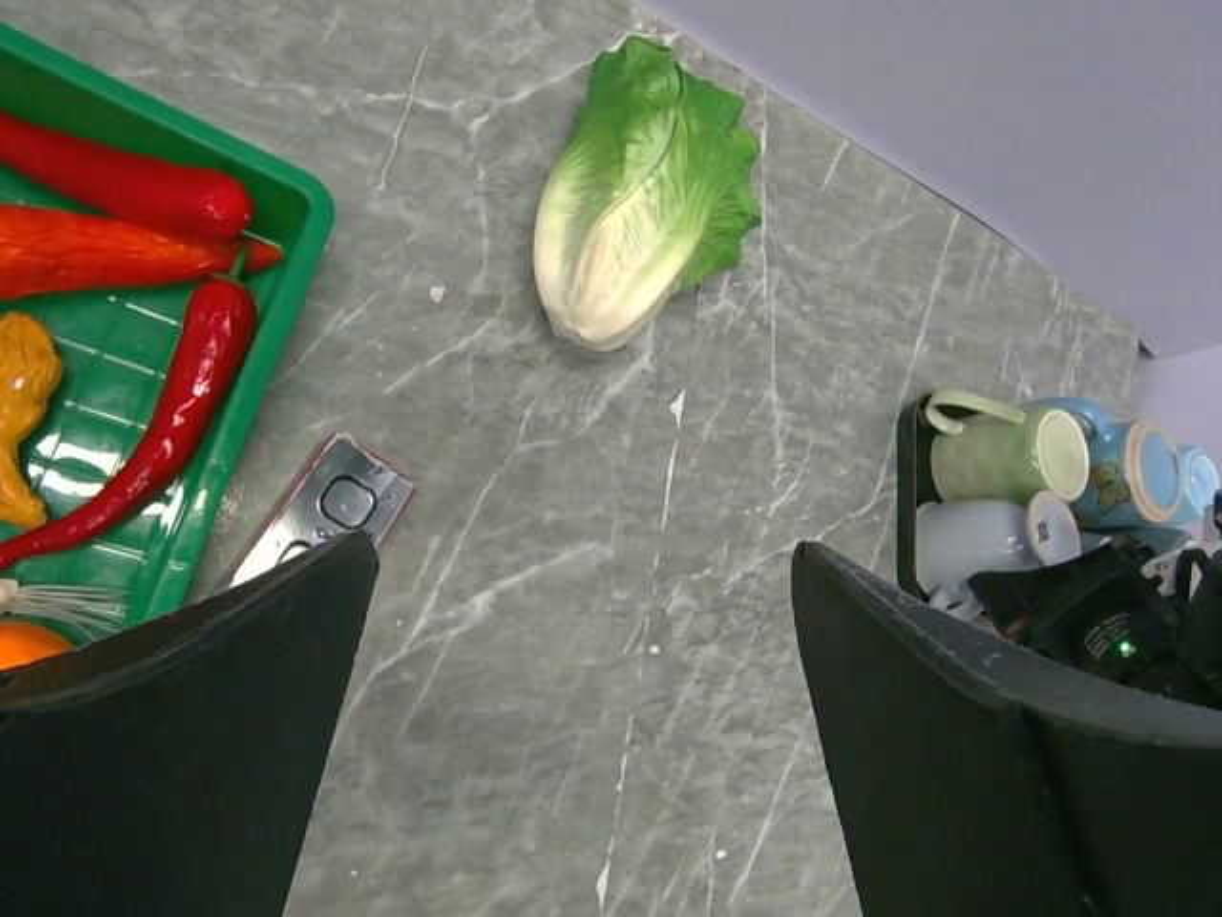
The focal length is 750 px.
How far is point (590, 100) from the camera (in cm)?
44.5
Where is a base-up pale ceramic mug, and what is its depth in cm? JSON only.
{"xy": [965, 539], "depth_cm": 56.2}
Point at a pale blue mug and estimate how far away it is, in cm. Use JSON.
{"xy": [1135, 488], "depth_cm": 57.8}
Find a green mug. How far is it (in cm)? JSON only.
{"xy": [1012, 453], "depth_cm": 57.1}
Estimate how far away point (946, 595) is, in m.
0.571
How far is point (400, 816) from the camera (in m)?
0.391
